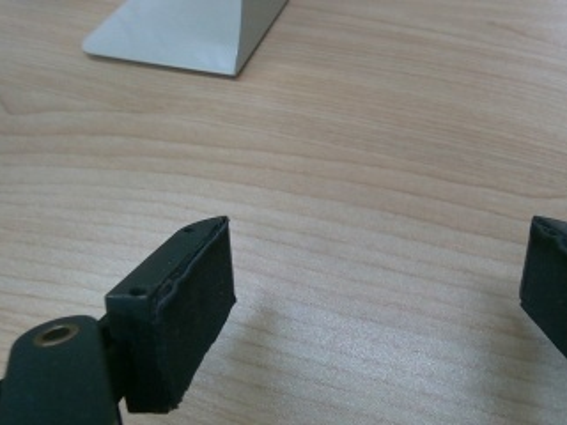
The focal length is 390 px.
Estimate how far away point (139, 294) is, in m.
0.062
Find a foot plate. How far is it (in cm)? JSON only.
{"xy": [190, 30], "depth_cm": 18.0}
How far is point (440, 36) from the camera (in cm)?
17.3
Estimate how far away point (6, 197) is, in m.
0.137
